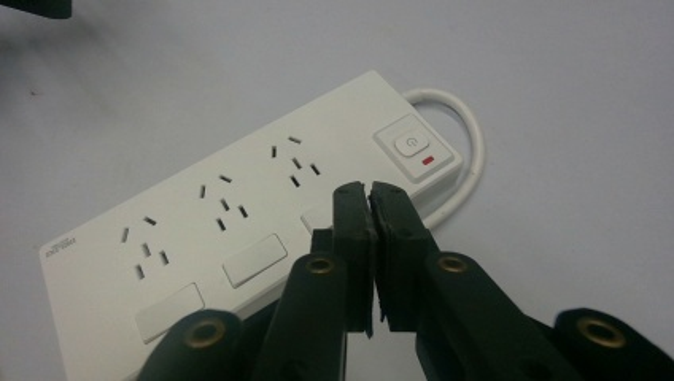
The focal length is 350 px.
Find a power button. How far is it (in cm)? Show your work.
Location: (412, 142)
Endpoints: (399, 150), (424, 135)
Size in the image = √((424 - 399)² + (150 - 135)²) = 29 px
True size ≈ 1.6 cm
Depth = focal length · true size / size in the image = 350 · 1.6 / 29 = 19.3 cm
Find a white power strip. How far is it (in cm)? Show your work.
Location: (193, 250)
Endpoints: (58, 328), (431, 127)
Size in the image = √((431 - 58)² + (328 - 127)²) = 424 px
True size ≈ 21.0 cm
Depth = focal length · true size / size in the image = 350 · 21.0 / 424 = 17.3 cm
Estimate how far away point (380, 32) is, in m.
0.270
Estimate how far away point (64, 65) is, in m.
0.276
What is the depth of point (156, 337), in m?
0.154
